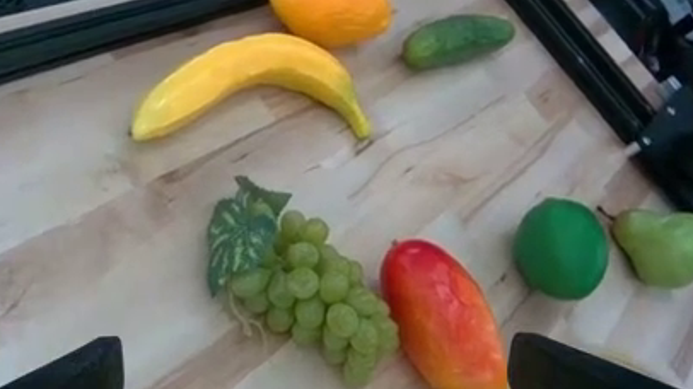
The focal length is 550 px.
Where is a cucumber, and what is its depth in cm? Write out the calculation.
Pixel: (453, 40)
Edge pixels: (452, 16), (463, 62)
Span in pixels = sqrt((463 - 452)^2 + (62 - 16)^2) = 47 px
True span ≈ 4.4 cm
Depth = focal length * true span / span in pixels = 550 * 4.4 / 47 = 51.5 cm
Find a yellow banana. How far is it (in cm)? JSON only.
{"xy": [279, 60], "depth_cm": 39.9}
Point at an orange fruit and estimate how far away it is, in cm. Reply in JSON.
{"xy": [331, 4], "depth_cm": 43.4}
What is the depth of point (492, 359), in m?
0.342
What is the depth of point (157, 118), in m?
0.347
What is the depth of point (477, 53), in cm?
54.7
